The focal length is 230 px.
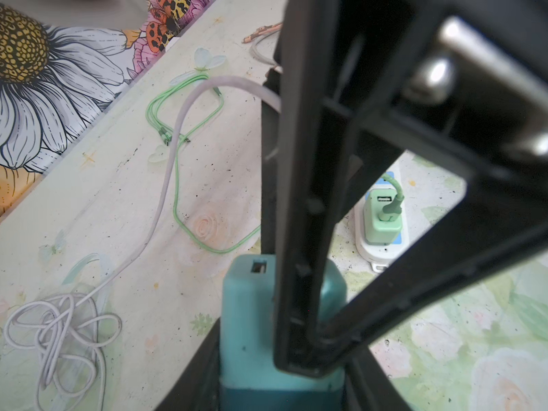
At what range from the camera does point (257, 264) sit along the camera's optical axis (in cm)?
8.4

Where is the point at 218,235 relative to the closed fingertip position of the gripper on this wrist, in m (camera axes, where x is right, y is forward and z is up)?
(-0.076, 0.217, 0.011)

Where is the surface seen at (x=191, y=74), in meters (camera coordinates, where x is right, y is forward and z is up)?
(-0.160, 0.449, 0.240)

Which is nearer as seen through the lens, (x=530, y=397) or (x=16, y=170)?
(x=530, y=397)

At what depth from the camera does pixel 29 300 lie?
33.1 centimetres

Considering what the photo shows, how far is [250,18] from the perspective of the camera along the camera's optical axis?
19.09 inches

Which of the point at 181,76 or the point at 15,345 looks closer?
the point at 15,345

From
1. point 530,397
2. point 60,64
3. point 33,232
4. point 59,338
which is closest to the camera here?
point 530,397

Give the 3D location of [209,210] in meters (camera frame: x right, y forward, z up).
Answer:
(-0.091, 0.329, -0.006)

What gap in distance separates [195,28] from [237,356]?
0.623 metres

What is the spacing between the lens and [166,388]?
0.844ft

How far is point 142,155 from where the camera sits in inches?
15.51

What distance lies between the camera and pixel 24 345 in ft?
1.003

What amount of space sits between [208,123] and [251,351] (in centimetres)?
37.9

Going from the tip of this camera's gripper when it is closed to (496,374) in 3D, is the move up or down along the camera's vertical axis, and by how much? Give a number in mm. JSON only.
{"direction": "down", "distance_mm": 96}

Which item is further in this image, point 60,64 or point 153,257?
point 60,64

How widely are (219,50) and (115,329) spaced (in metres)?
0.474

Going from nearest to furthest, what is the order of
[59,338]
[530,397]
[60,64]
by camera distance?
[530,397] < [59,338] < [60,64]

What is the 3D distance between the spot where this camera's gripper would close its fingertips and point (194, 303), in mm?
222

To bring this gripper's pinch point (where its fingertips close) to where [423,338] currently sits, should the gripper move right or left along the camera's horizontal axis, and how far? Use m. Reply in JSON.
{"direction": "right", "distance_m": 0.147}

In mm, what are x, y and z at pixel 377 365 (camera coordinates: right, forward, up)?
(30, 67, -44)

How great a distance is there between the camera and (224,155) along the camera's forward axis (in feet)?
1.182

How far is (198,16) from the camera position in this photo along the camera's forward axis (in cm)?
56.5

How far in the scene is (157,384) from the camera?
261 millimetres

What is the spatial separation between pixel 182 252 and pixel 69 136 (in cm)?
36.2

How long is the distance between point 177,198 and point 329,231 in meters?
0.340

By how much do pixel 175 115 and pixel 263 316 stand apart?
1.398ft
